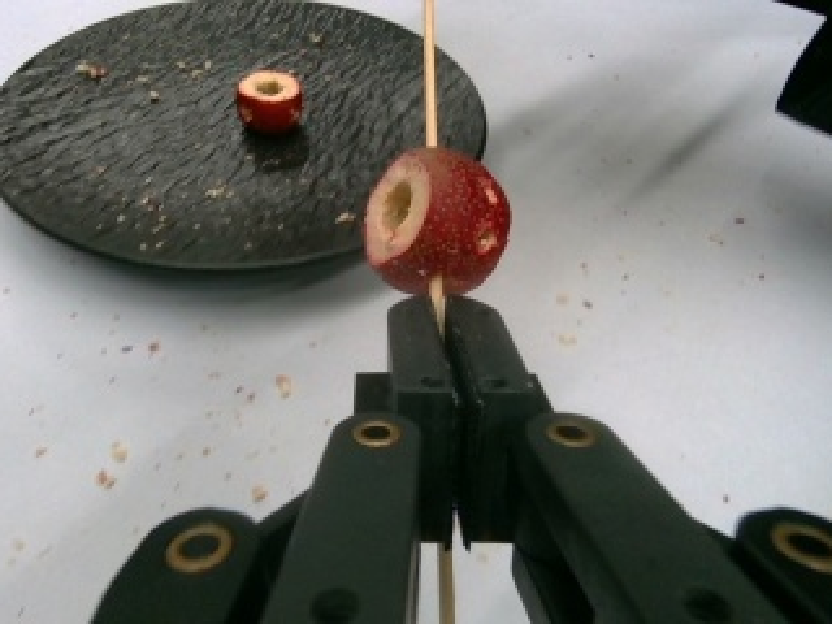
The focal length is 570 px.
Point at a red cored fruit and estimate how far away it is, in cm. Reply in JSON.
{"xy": [438, 206], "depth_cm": 8.8}
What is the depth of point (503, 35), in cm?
35.1
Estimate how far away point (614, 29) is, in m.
0.366
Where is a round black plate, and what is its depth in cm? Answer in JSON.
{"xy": [126, 159], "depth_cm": 23.0}
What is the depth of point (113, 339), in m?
0.188
